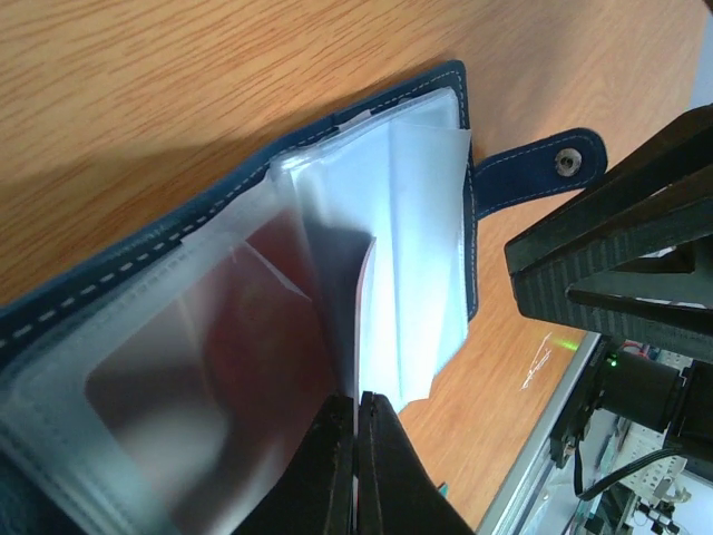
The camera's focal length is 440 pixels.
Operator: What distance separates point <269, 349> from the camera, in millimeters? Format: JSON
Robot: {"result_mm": 100}
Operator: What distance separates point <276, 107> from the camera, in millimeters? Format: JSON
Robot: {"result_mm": 95}
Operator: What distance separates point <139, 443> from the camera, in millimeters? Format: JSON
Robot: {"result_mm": 77}
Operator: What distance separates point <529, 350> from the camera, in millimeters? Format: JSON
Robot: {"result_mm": 276}
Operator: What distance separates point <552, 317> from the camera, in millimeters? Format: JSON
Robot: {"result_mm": 135}
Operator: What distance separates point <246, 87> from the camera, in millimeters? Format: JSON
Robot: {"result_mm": 89}
